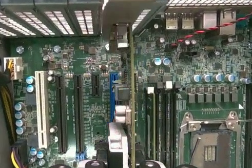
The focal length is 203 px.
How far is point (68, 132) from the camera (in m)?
0.237
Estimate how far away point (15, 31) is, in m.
0.194
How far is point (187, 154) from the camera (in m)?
0.244
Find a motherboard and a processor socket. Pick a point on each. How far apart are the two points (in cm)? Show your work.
Motherboard: pixel (76, 54), depth ≈ 23.3 cm
Processor socket: pixel (209, 147), depth ≈ 24.4 cm
Offset in the image plane ≈ 19.5 cm
Depth offset = 24.4 - 23.3 = 1.1 cm
Straight-line distance = √(offset in the image plane² + depth offset²) = √(19.5² + 1.1²) = 19.5 cm
